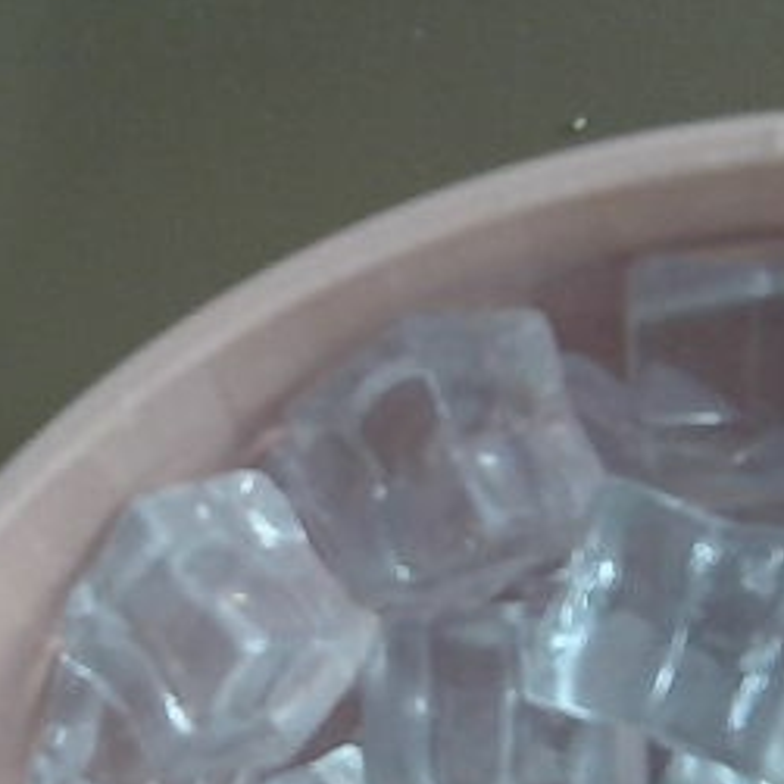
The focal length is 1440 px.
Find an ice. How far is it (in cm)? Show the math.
Position in the image: (760, 348)
Edge pixels: (762, 248), (772, 501)
Apparent size = √((772 - 762)² + (501 - 248)²) = 253 px
True size ≈ 2.3 cm
Depth = focal length · true size / apparent size = 1440 · 2.3 / 253 = 13.1 cm
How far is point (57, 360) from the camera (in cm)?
22.3
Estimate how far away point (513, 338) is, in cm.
14.0
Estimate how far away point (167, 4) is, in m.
0.213
